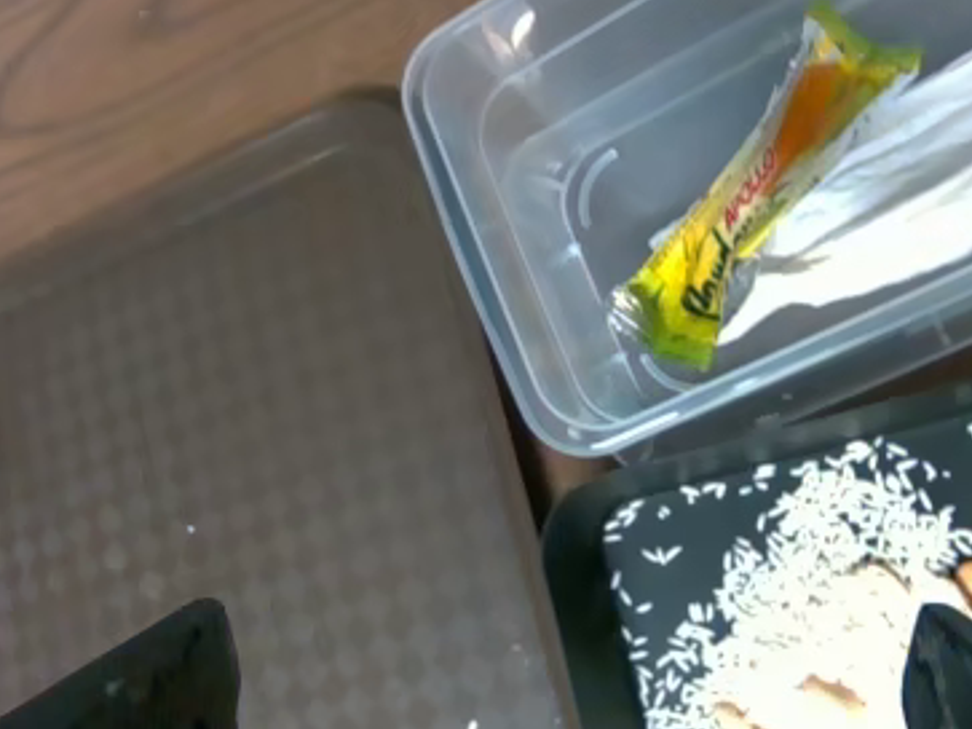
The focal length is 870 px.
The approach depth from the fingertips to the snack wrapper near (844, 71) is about 23.1 cm.
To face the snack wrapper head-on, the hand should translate 9.3 cm right and 3.9 cm up.
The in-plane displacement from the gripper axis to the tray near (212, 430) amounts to 15.2 cm left and 11.3 cm down.
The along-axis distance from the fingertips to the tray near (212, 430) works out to 25.7 cm.
